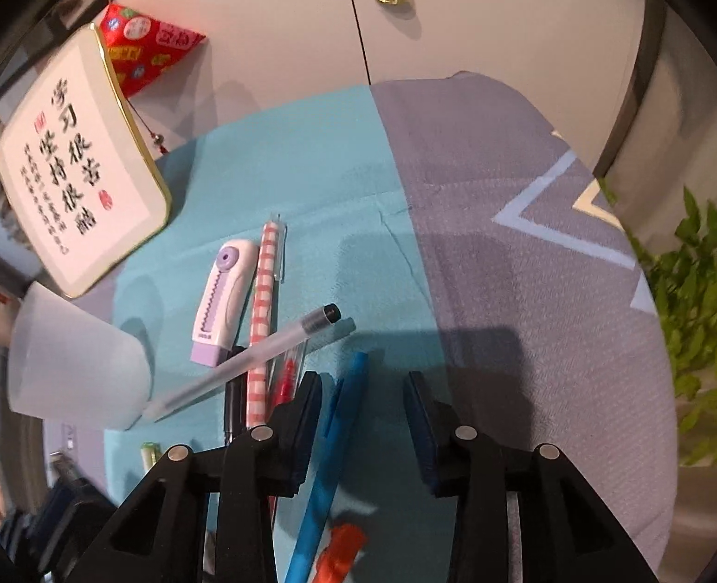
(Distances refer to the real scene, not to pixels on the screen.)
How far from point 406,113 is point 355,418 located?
235 millimetres

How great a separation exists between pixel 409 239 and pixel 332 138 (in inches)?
4.77

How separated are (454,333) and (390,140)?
15.1cm

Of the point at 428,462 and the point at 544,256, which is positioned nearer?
the point at 428,462

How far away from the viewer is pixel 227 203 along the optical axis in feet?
0.648

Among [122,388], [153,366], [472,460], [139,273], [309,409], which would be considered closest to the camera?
[472,460]

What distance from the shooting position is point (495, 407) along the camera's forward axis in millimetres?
110

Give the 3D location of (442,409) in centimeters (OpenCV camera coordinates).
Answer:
(2.9, 4.1, 9.0)

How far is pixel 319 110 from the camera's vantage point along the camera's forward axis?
23.6 centimetres

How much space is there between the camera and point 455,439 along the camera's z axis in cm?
7.3

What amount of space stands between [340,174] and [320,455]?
17.1 cm

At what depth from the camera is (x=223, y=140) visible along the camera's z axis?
24.9 cm

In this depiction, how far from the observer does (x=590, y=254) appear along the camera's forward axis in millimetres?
130

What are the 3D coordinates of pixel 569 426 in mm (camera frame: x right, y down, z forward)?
(101, 63, 97)

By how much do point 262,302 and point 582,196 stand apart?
21.8 centimetres

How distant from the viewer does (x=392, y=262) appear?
0.150 meters

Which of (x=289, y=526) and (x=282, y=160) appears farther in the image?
(x=282, y=160)

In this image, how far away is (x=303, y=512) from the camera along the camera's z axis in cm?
10.3

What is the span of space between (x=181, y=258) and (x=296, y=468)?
7.09 inches

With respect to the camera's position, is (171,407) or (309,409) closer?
(309,409)

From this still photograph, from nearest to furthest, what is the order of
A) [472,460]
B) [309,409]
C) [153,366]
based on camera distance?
[472,460] → [309,409] → [153,366]

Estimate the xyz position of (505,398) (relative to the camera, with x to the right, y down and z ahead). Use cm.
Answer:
(6.7, 4.8, 11.1)

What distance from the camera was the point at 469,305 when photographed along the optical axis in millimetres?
133
